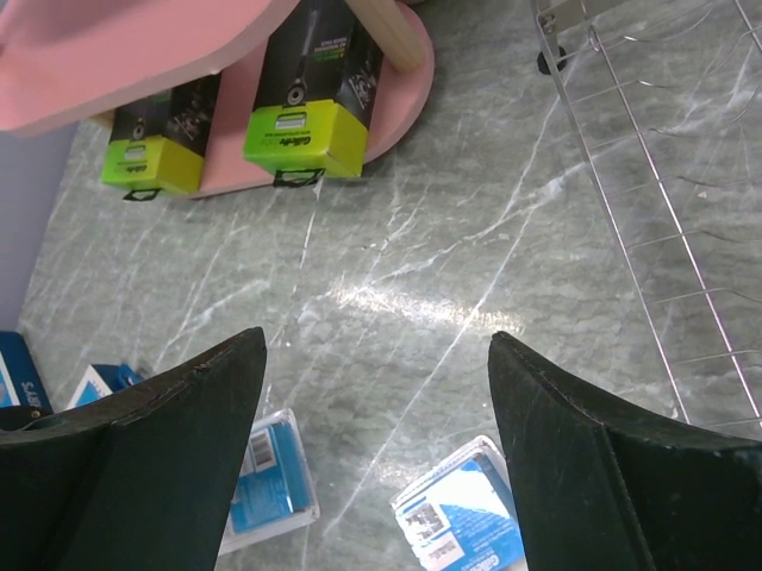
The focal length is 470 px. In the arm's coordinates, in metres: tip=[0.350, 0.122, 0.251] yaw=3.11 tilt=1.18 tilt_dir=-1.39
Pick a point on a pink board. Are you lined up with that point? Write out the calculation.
Pink board: at (403, 92)
Spot straight below the gripper: (530, 376)
Gap right in the picture ≈ -0.086 m
Gap up in the picture ≈ 0.254 m
Picture right, in the arm's axes = (cos(yaw), sin(yaw)) = (cos(3.11), sin(3.11)) = (-1.000, 0.032)
Picture up, in the arm's axes = (-sin(yaw), cos(yaw)) = (-0.032, -1.000)
Move = gap right · picture right + gap up · picture up = -0.086 · (-1.000, 0.032) + 0.254 · (-0.032, -1.000) = (0.078, -0.257) m
New position = tip + move = (0.350, 0.122) + (0.078, -0.257) = (0.428, -0.135) m
Length of the move = √(0.078² + (-0.257)²) = 0.269 m
Lined up (within 0.02 m)? 0.269 ≥ 0.02, so no
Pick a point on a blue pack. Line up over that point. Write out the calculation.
Blue pack: at (456, 514)
Spot straight below the gripper: (530, 376)
Gap right in the picture ≈ -0.055 m
Gap up in the picture ≈ -0.099 m
Picture right, in the arm's axes = (cos(yaw), sin(yaw)) = (cos(3.11), sin(3.11)) = (-1.000, 0.032)
Picture up, in the arm's axes = (-sin(yaw), cos(yaw)) = (-0.032, -1.000)
Move = gap right · picture right + gap up · picture up = -0.055 · (-1.000, 0.032) + (-0.099) · (-0.032, -1.000) = (0.058, 0.097) m
New position = tip + move = (0.350, 0.122) + (0.058, 0.097) = (0.408, 0.219) m
Length of the move = √(0.058² + 0.097²) = 0.113 m
Lined up already (within 0.02 m)? 0.113 ≥ 0.02, so no
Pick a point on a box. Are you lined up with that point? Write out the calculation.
Box: at (316, 94)
Spot straight below the gripper: (530, 376)
Gap right in the picture ≈ -0.143 m
Gap up in the picture ≈ 0.236 m
Picture right, in the arm's axes = (cos(yaw), sin(yaw)) = (cos(3.11), sin(3.11)) = (-1.000, 0.032)
Picture up, in the arm's axes = (-sin(yaw), cos(yaw)) = (-0.032, -1.000)
Move = gap right · picture right + gap up · picture up = -0.143 · (-1.000, 0.032) + 0.236 · (-0.032, -1.000) = (0.135, -0.241) m
New position = tip + move = (0.350, 0.122) + (0.135, -0.241) = (0.485, -0.119) m
Length of the move = √(0.135² + (-0.241)²) = 0.276 m
Lined up (within 0.02 m)? 0.276 ≥ 0.02, so no
